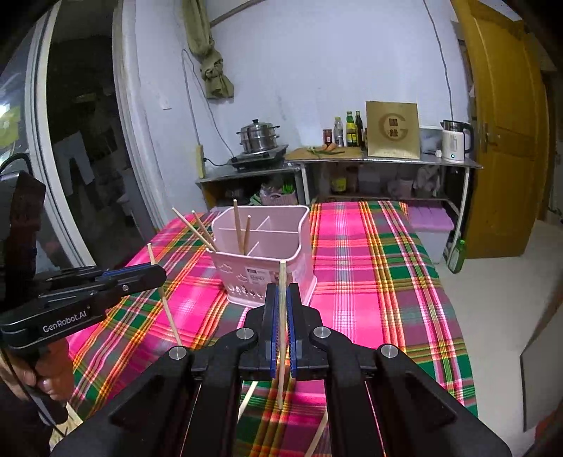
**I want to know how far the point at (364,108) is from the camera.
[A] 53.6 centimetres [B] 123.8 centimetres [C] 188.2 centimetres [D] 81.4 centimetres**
[B] 123.8 centimetres

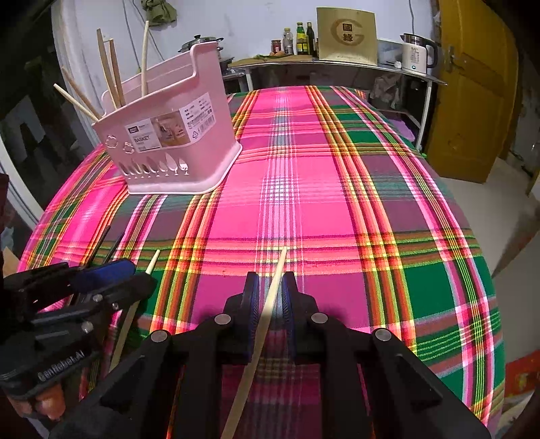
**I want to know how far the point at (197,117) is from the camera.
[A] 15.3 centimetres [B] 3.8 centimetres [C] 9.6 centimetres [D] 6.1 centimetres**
[A] 15.3 centimetres

